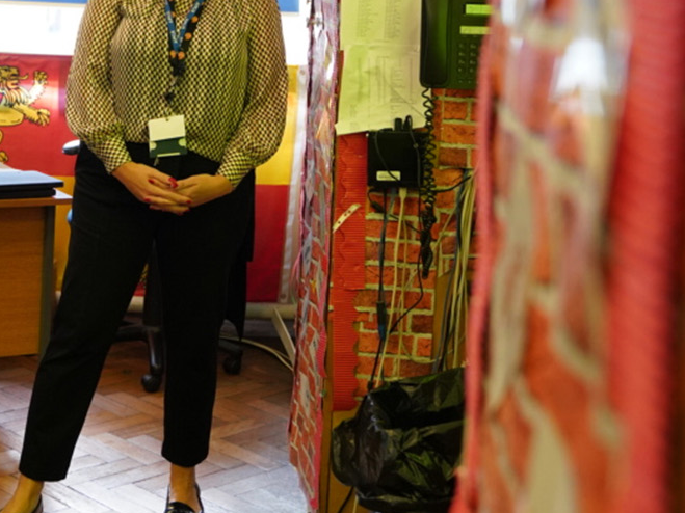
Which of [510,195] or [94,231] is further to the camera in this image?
[94,231]

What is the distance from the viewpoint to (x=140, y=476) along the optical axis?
3.71 metres

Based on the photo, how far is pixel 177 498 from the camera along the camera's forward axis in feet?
10.9

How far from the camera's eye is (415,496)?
94.8 inches

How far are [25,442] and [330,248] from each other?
86cm

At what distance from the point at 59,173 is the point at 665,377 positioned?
4.95m

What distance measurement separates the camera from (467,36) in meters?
2.79

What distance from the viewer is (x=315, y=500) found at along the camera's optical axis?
328 cm

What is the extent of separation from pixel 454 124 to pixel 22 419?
78.9 inches

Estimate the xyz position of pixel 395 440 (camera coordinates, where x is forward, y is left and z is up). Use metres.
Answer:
(2.42, -0.10, -0.34)

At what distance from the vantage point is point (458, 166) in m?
2.89

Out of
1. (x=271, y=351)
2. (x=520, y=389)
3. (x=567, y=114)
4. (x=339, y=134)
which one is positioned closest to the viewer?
(x=567, y=114)

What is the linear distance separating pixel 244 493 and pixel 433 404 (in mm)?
1131

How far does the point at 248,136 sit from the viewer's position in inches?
120

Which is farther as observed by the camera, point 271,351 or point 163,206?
point 271,351

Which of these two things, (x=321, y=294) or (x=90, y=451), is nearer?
(x=321, y=294)

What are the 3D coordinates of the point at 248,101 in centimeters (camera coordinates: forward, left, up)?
(310, 22, 37)

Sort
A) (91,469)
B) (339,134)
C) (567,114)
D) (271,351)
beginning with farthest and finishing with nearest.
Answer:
(271,351) > (91,469) > (339,134) > (567,114)

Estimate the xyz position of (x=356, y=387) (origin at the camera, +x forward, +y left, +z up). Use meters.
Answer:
(3.02, -0.03, -0.30)

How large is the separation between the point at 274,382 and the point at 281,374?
4.5 inches

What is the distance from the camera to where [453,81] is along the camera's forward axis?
2.82m

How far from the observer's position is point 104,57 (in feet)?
9.88

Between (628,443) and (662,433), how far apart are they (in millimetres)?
38
